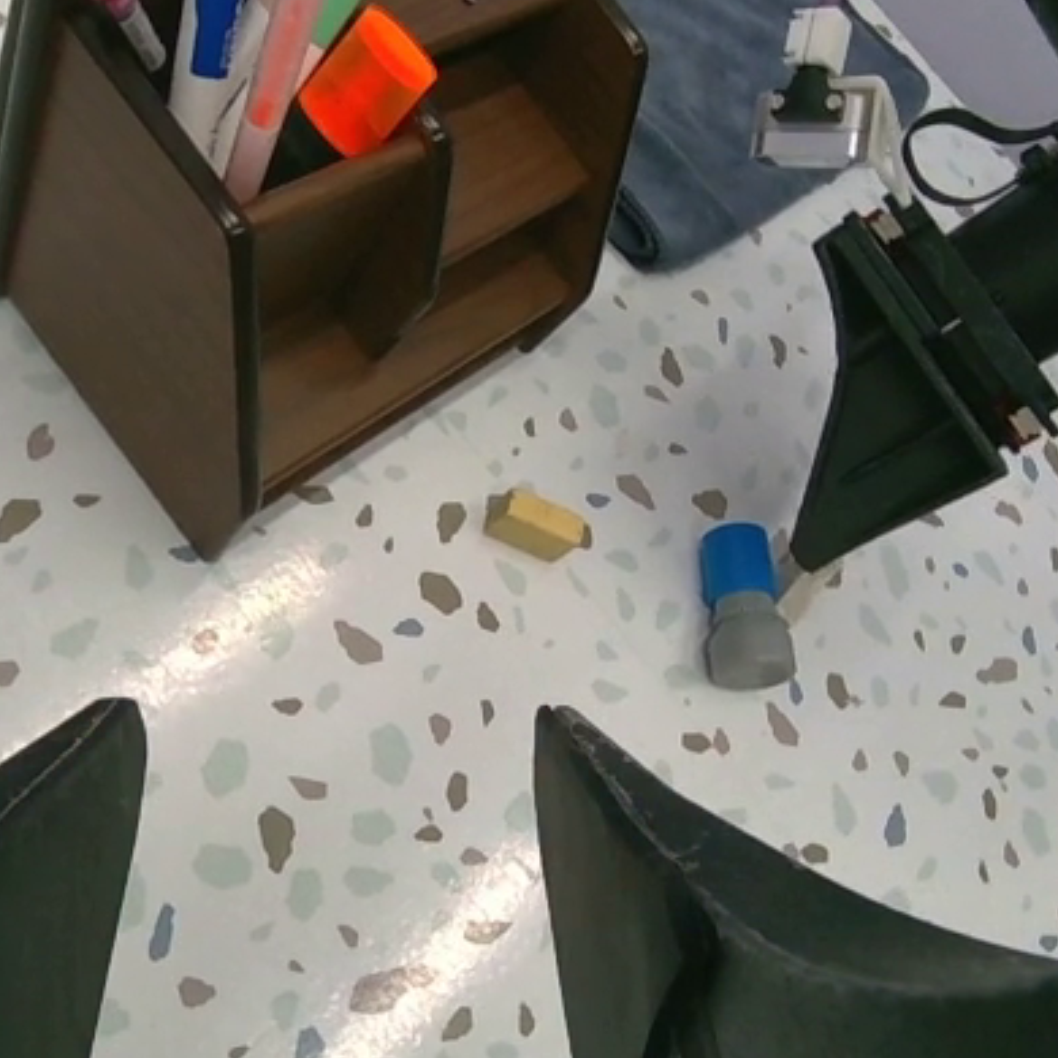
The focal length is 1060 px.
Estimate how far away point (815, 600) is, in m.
0.472
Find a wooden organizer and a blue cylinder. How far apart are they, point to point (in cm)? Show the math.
Wooden organizer: pixel (248, 340), depth ~ 28.4 cm
Blue cylinder: pixel (736, 549), depth ~ 43.6 cm
Offset in the image plane ~ 18.9 cm
Depth offset = 43.6 - 28.4 = 15.2 cm
Distance = sqrt(offset in the image plane**2 + depth offset**2) = sqrt(18.9**2 + 15.2**2) = 24.3 cm
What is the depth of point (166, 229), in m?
0.276
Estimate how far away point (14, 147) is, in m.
0.303
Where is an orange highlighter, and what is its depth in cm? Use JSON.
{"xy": [373, 74], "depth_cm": 28.4}
